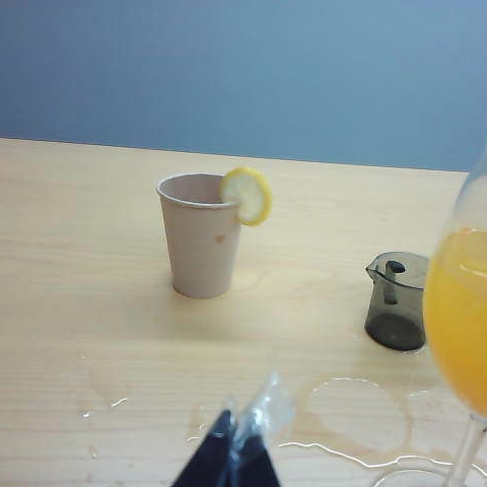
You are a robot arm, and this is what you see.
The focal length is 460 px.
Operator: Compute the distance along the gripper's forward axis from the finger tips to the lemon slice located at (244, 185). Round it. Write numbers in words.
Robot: twenty-seven centimetres
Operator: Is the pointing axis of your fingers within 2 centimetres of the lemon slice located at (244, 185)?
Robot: no
